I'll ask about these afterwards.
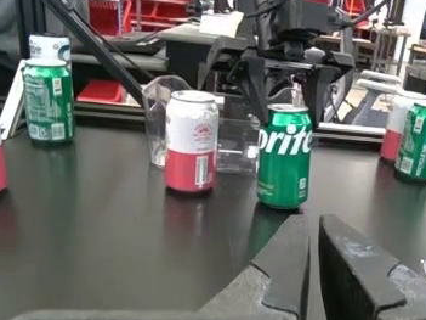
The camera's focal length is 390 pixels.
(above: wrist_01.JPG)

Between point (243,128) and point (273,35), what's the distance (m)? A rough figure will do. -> 0.16
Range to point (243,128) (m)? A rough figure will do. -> 0.57
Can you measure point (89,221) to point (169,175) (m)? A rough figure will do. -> 0.12
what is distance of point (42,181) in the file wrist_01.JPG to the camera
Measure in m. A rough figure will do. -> 0.53
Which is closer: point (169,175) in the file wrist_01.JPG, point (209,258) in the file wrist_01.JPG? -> point (209,258) in the file wrist_01.JPG
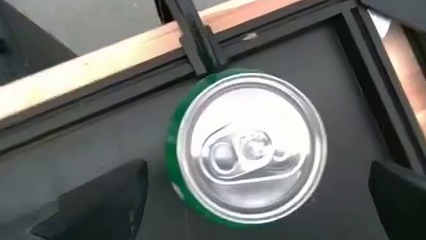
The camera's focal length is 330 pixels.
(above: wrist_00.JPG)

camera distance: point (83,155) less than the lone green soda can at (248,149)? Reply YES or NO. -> NO
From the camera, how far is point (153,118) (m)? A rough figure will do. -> 0.24
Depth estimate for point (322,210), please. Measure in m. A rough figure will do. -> 0.24
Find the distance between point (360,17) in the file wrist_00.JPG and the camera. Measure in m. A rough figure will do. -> 0.24
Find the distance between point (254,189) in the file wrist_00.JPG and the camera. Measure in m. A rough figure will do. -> 0.12
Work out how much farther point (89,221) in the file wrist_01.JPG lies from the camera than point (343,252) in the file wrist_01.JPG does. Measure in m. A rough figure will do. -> 0.37
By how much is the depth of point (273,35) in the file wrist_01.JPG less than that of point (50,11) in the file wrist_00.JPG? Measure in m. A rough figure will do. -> 0.62
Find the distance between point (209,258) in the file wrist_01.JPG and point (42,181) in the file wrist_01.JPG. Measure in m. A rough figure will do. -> 0.26
